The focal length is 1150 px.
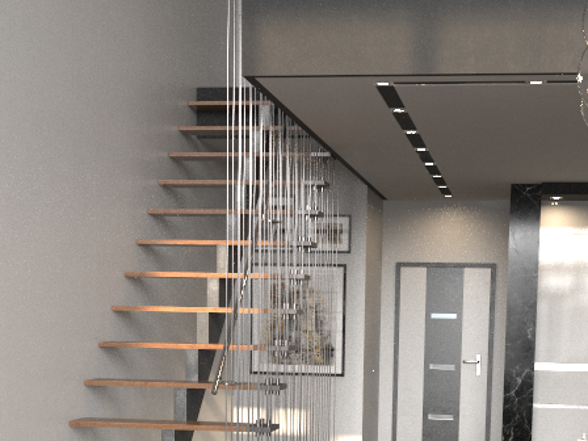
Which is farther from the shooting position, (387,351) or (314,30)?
(387,351)

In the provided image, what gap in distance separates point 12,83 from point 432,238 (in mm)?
6014

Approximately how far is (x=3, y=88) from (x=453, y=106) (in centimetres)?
233

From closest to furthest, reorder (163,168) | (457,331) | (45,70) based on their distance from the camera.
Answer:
(45,70)
(163,168)
(457,331)

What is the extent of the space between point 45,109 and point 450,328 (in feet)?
19.0

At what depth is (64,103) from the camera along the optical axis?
673cm

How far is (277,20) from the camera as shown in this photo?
579 centimetres

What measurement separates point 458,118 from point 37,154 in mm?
2354

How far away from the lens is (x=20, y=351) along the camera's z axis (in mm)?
5994

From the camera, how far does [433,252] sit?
11344 millimetres

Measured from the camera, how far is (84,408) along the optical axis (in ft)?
22.4

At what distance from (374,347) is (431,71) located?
5647 millimetres

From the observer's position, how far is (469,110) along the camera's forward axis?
655 centimetres

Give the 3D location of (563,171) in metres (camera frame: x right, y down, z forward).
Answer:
(2.06, -0.37, 8.98)

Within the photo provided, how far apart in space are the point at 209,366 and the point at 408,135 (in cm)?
193

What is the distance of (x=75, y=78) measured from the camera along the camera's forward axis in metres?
6.90

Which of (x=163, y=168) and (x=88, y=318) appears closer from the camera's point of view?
(x=88, y=318)

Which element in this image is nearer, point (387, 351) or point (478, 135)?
point (478, 135)

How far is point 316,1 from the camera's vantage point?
5.76 metres

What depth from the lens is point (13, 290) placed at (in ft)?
19.5

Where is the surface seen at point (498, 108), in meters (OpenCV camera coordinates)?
(1.11, -0.59, 6.44)

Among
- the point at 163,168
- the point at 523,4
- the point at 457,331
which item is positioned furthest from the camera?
the point at 457,331

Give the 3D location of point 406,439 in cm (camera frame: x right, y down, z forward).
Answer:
(111, 214, 1121)
